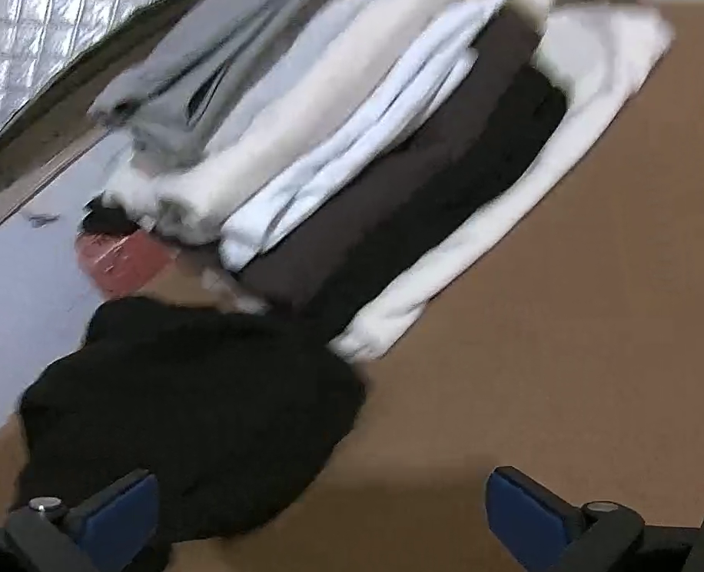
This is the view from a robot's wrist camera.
Question: What distance is the black garment at <190, 422> from the camera at?
A. 0.209 m
B. 0.305 m
C. 0.143 m
Answer: B. 0.305 m

Question: Point <154, 564> — depth?
A. 0.487 m
B. 0.315 m
C. 0.204 m
Answer: B. 0.315 m

Question: What's the distance to point <568, 224> from the camera position?
A. 0.385 m
B. 0.211 m
Answer: A. 0.385 m

